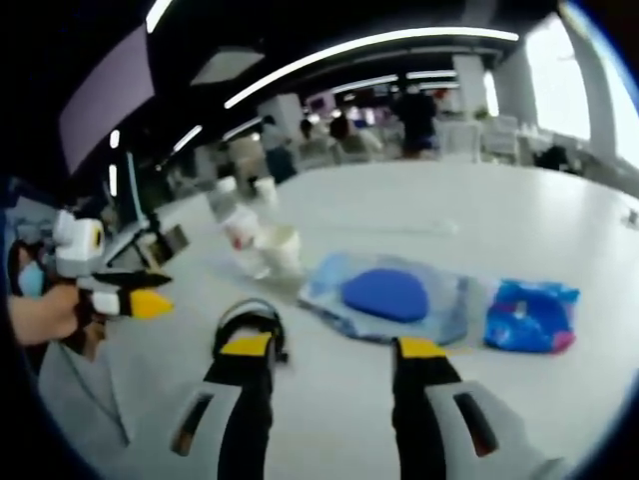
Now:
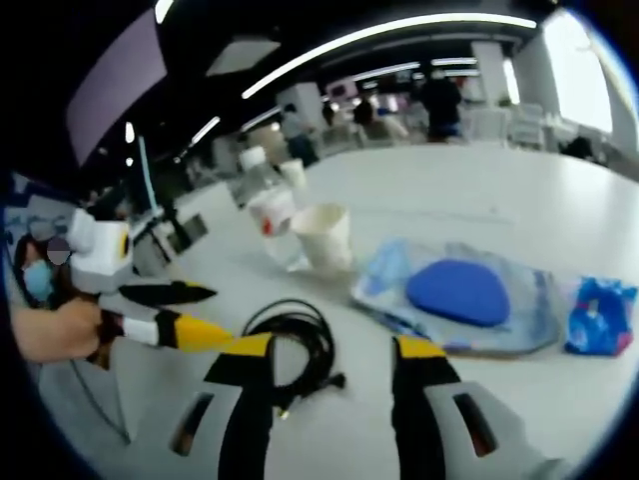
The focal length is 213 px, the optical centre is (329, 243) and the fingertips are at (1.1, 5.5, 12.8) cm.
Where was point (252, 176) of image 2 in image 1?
[225, 199]
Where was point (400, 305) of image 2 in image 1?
[336, 304]
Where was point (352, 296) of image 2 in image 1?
[299, 297]
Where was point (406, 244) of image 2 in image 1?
[347, 256]
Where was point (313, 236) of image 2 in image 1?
[270, 251]
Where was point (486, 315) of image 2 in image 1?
[407, 313]
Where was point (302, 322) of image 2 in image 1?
[262, 317]
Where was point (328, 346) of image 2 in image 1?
[280, 333]
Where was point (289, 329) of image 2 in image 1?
[252, 322]
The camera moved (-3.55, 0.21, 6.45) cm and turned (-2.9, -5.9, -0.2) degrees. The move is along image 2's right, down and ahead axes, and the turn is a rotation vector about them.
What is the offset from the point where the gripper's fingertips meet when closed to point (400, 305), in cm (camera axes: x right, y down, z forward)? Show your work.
Match in image 1: (336, 304)
Lens distortion: too large to triangulate
Estimated depth ≈ 19.4 cm
Right of the camera ≈ 7.0 cm
Down from the camera ≈ 6.0 cm
From the fingertips = (right, down, depth) - fingertips = (7.0, 6.0, 19.4) - (1.1, 5.5, 12.8) = (5.9, 0.5, 6.6) cm
Would the fingertips close on that exact spot? no
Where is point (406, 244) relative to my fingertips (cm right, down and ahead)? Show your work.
Match in image 1: (347, 256)
Lens distortion: too large to triangulate
Estimated depth ≈ 25.1 cm
Right of the camera ≈ 9.6 cm
Down from the camera ≈ 0.1 cm
From the fingertips = (right, down, depth) - fingertips = (9.6, 0.1, 25.1) - (1.1, 5.5, 12.8) = (8.5, -5.4, 12.3) cm
Would the fingertips close on that exact spot? no
